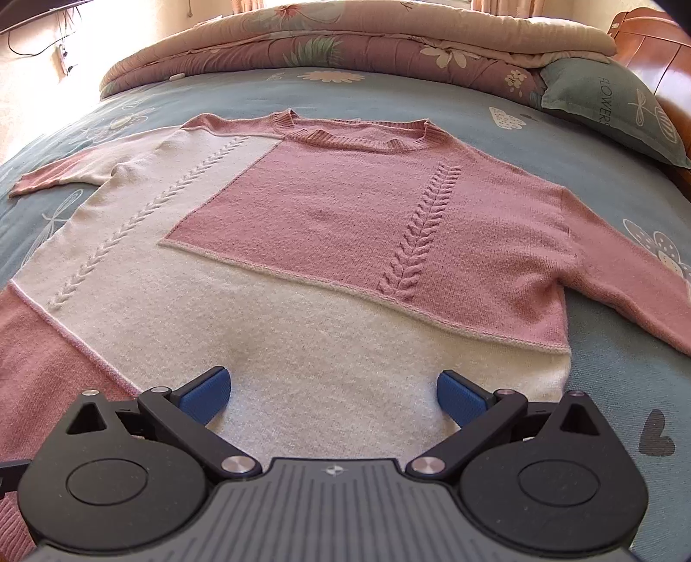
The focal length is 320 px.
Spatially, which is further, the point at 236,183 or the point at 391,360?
the point at 236,183

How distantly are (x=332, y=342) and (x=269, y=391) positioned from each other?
0.040 meters

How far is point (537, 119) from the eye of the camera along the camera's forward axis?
1.592 feet

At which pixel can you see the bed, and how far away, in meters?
(540, 143), 0.385 meters

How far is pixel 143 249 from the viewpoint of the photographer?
213 millimetres

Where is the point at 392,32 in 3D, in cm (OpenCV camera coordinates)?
(14.9, -68.7, 61.6)

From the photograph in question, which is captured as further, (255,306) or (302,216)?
(302,216)

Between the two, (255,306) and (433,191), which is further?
(433,191)

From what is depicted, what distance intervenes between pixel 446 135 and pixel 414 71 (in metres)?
0.506

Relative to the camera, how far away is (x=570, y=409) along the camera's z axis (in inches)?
2.69

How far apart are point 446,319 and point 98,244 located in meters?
0.277

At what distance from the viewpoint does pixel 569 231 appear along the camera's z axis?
21.6 cm

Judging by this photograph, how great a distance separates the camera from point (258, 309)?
0.176 m

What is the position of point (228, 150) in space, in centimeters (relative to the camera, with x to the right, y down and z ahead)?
(-12.3, -16.9, 33.0)

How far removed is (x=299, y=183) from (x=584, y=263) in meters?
0.241

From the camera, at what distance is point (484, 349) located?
155 millimetres

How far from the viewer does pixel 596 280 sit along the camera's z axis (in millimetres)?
174

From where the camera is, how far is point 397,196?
0.814ft
